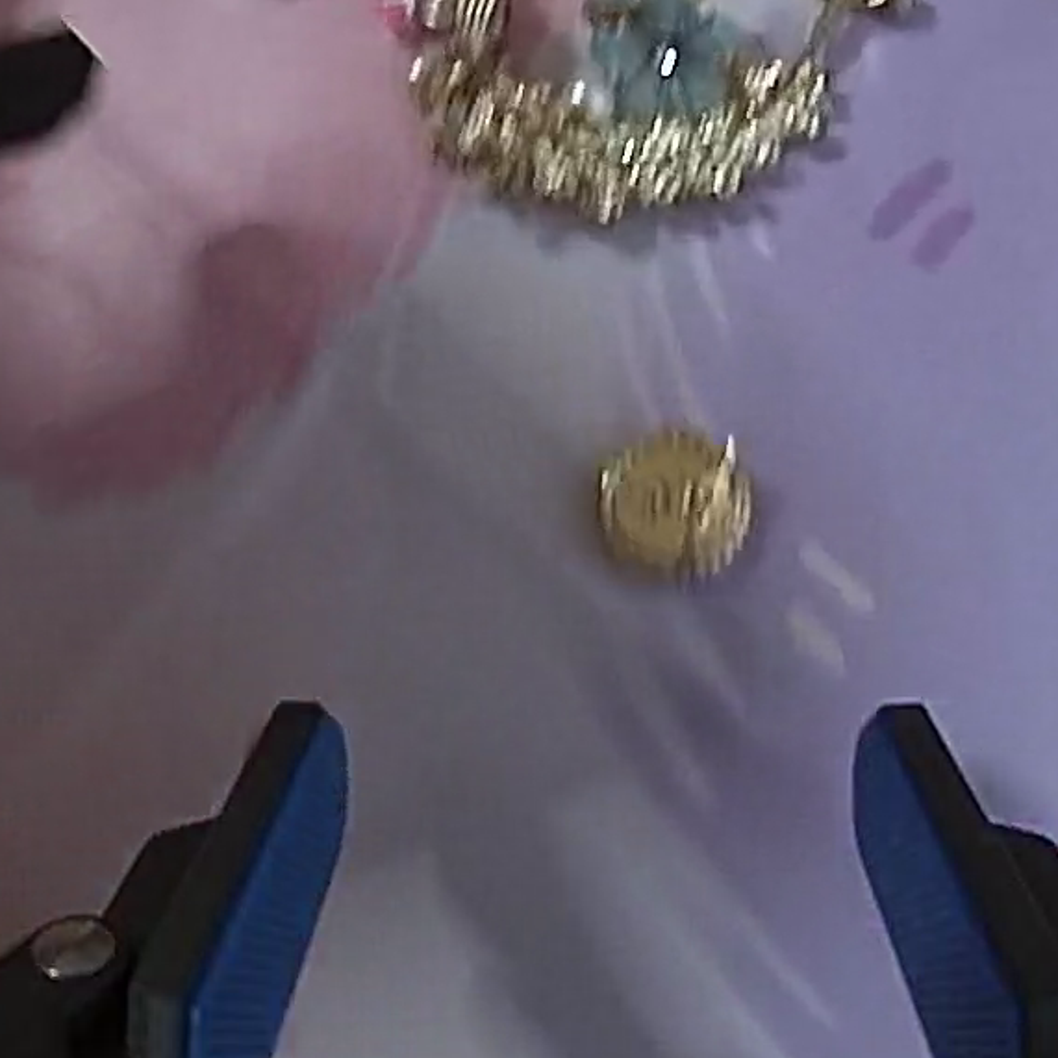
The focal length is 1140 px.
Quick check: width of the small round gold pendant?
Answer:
2.1 cm
